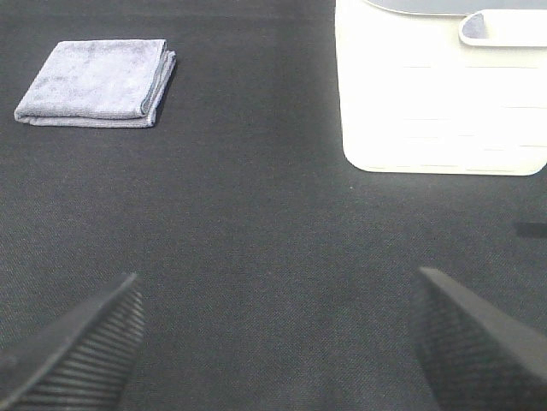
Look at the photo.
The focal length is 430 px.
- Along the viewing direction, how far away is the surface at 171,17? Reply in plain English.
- Somewhere near 679 mm.
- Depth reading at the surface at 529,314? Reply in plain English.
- 373 mm, roughly.
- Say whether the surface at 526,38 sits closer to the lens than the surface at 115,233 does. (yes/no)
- yes
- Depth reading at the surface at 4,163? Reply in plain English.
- The camera is 491 mm from the surface at 4,163.
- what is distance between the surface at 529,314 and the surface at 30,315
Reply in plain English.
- 434 mm or so.
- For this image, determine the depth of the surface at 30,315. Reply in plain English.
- 377 mm or so.
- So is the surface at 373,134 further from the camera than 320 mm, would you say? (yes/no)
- yes
